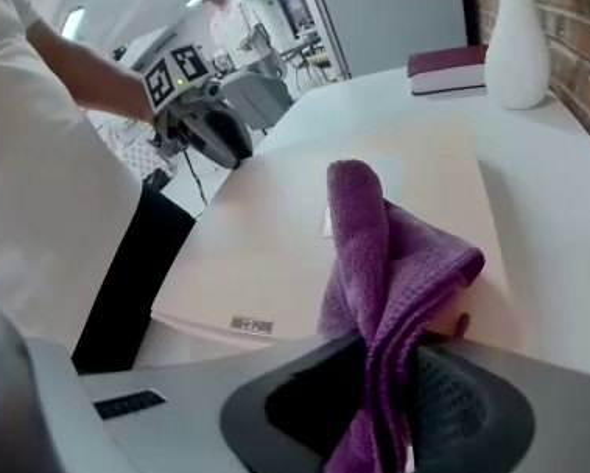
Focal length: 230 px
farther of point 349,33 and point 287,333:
Point 349,33
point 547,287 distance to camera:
4 inches
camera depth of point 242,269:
8 inches
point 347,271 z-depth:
4 inches
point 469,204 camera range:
5 inches
